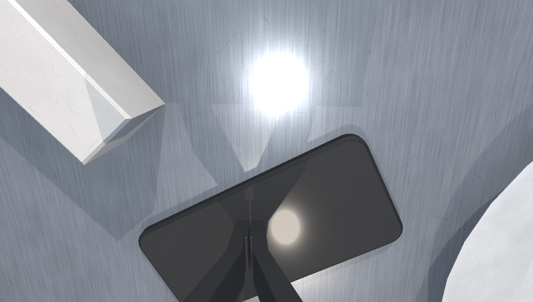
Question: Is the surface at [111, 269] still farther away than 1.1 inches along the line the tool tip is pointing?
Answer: Nope

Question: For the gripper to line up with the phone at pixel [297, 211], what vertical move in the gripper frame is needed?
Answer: Up: 0.6 inches

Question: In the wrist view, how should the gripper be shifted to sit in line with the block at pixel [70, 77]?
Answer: Left: 2.6 inches and up: 3.4 inches

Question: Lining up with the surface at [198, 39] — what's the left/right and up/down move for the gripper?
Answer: Left: 1.0 inches and up: 4.1 inches

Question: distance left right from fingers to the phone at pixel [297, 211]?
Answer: Right: 1.0 inches

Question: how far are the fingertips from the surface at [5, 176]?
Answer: 5.7 inches

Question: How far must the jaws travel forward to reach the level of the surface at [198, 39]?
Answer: 0.4 inches

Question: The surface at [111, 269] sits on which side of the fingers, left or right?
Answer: Left

